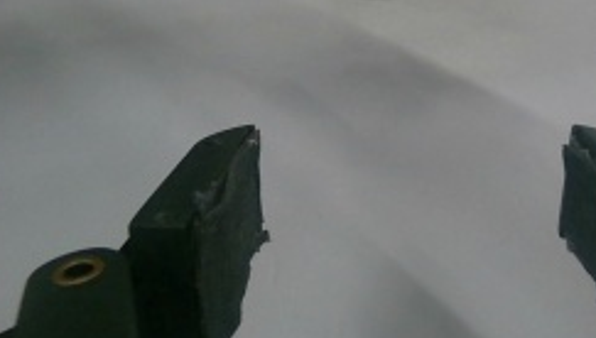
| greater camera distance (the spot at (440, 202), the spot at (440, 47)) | The spot at (440, 47) |
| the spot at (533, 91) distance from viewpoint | 18.8cm |
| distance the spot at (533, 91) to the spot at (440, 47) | 4.3cm |
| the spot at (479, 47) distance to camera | 20.9cm |
